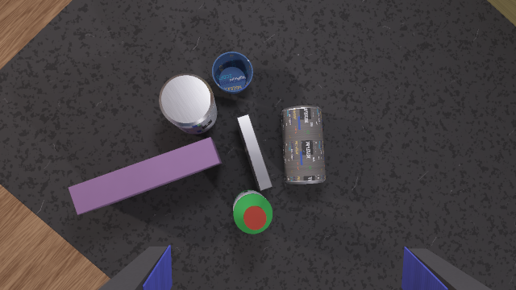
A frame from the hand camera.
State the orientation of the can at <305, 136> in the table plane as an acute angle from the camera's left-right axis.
~87 deg
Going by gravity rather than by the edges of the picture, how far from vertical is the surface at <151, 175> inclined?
~90 deg
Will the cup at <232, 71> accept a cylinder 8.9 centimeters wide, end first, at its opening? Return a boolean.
False
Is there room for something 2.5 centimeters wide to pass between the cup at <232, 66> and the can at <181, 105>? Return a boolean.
False
